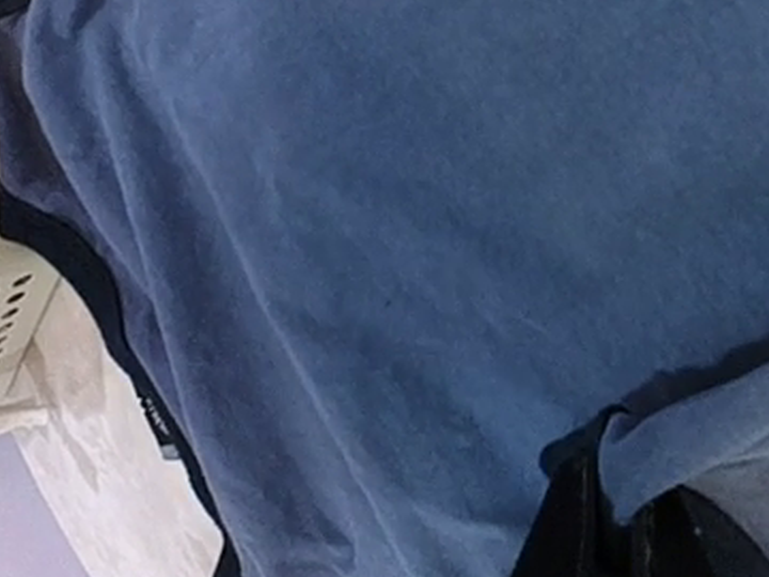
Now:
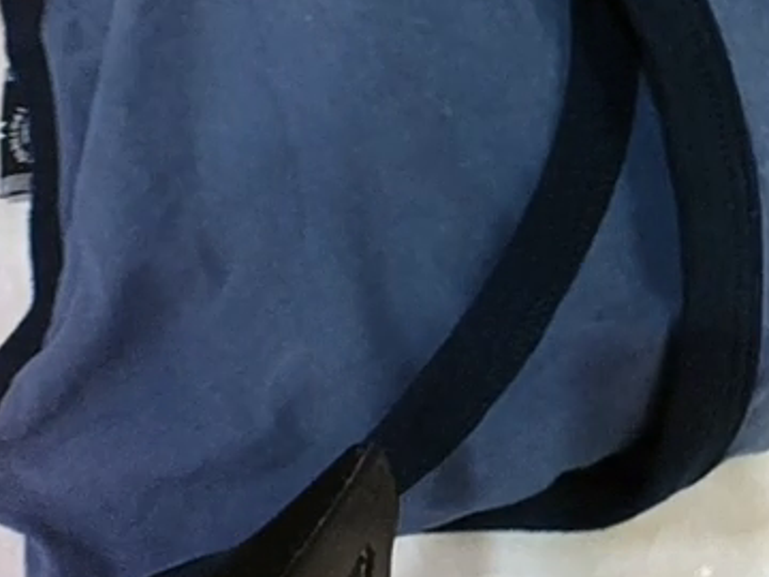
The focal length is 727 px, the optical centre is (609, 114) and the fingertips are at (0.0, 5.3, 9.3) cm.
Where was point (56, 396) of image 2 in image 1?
out of view
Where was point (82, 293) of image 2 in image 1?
[255, 576]
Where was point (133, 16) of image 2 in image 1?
[183, 348]
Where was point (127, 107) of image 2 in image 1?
[217, 438]
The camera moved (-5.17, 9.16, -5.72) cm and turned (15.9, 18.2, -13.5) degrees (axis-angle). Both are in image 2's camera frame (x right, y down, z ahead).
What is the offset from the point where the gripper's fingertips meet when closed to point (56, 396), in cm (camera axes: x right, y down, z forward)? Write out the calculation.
Same point in image 1: out of view, so can't triangulate
Estimated depth ≈ 13.6 cm
Right of the camera ≈ -13.9 cm
Down from the camera ≈ 7.1 cm
Offset = (right, down, depth) − fingertips = (-13.9, 7.1, 13.6) − (0.0, 5.3, 9.3) = (-13.9, 1.8, 4.3) cm
Would the fingertips close on that exact spot? no
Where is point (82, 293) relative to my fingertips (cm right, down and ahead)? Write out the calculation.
Same point in image 1: (255, 576)
Lens distortion: too large to triangulate
Estimated depth ≈ 14.3 cm
Right of the camera ≈ -13.0 cm
Down from the camera ≈ 4.4 cm
Offset = (right, down, depth) − fingertips = (-13.0, 4.4, 14.3) − (0.0, 5.3, 9.3) = (-13.0, -0.9, 5.0) cm
Would the fingertips close on that exact spot? no
